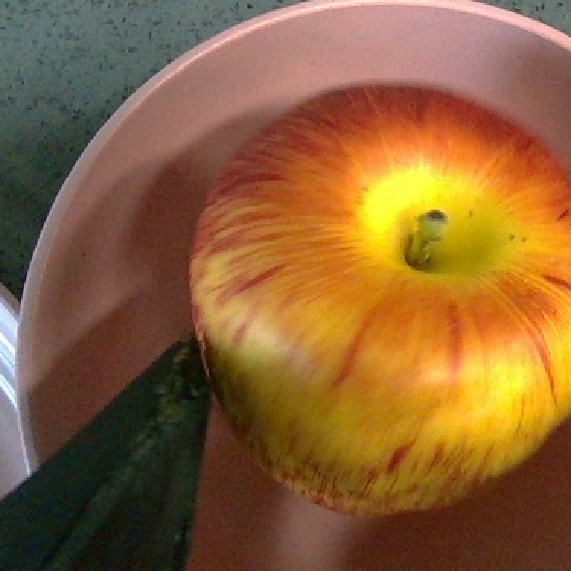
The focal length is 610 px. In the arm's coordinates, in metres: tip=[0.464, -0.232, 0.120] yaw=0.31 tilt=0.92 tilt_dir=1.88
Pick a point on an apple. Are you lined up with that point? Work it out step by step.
Apple: at (401, 296)
Going straight down, the gripper lands at: (402, 342)
Offset right in the image ≈ -0.002 m
Offset up in the image ≈ 0.003 m
Image right, in the arm's axes = (cos(yaw), sin(yaw)) = (cos(0.31), sin(0.31)) = (0.952, 0.305)
Image up, in the arm's axes = (-sin(yaw), cos(yaw)) = (-0.305, 0.952)
Move = offset right · image right + offset up · image up = -0.002 · (0.952, 0.305) + 0.003 · (-0.305, 0.952) = (-0.003, 0.002) m
New position = tip + move = (0.464, -0.232) + (-0.003, 0.002) = (0.461, -0.230) m
Length of the move = √((-0.003)² + 0.002²) = 0.004 m
Lined up (within 0.02 m)? 0.004 < 0.02, so yes
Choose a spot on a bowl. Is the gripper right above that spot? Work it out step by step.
Bowl: at (105, 283)
Going straight down, the gripper lands at: (402, 342)
Offset right in the image ≈ -0.056 m
Offset up in the image ≈ 0.012 m
Image right, in the arm's axes = (cos(yaw), sin(yaw)) = (cos(0.31), sin(0.31)) = (0.952, 0.305)
Image up, in the arm's axes = (-sin(yaw), cos(yaw)) = (-0.305, 0.952)
Move = offset right · image right + offset up · image up = -0.056 · (0.952, 0.305) + 0.012 · (-0.305, 0.952) = (-0.057, -0.006) m
New position = tip + move = (0.464, -0.232) + (-0.057, -0.006) = (0.407, -0.238) m
Length of the move = √((-0.057)² + (-0.006)²) = 0.057 m
Lined up (within 0.02 m)? 0.057 ≥ 0.02, so no
